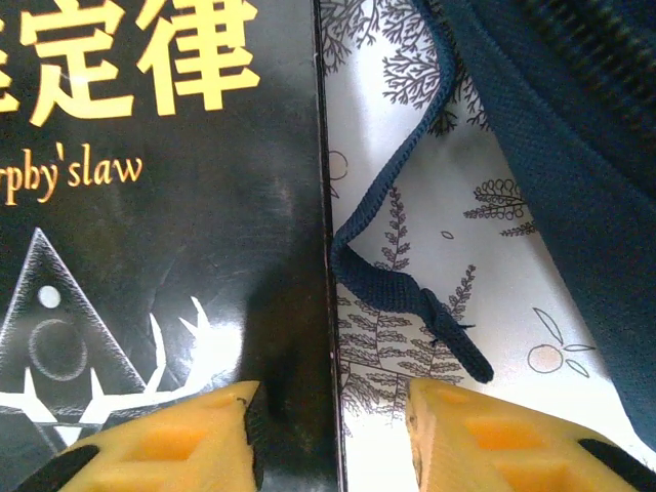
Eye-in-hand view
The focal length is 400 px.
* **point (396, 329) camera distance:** 4.1 in.
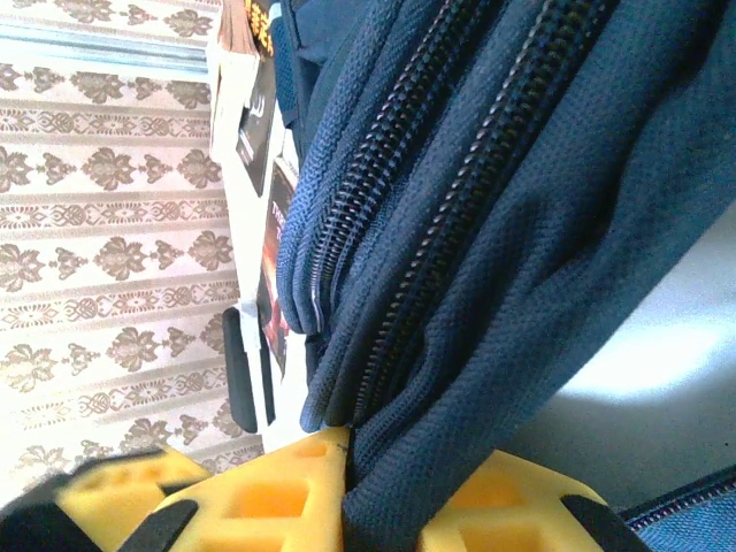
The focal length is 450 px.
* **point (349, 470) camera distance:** 2.8 in.
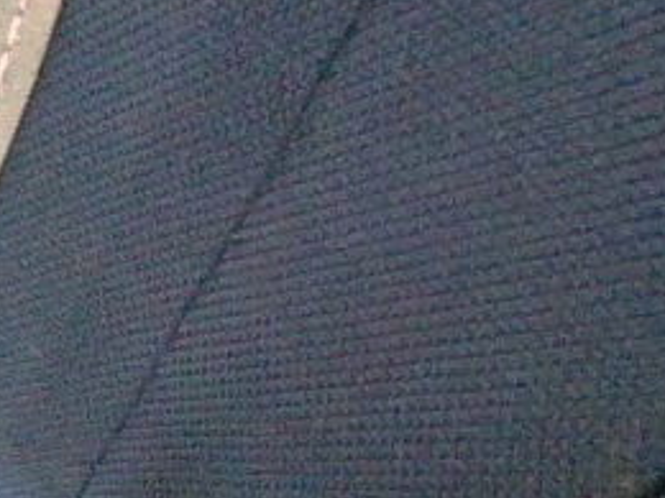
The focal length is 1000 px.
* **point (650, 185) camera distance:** 2.5 in.
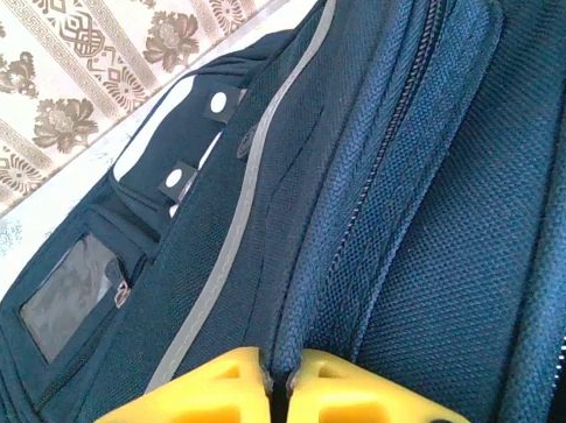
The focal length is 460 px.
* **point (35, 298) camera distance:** 13.0 in.
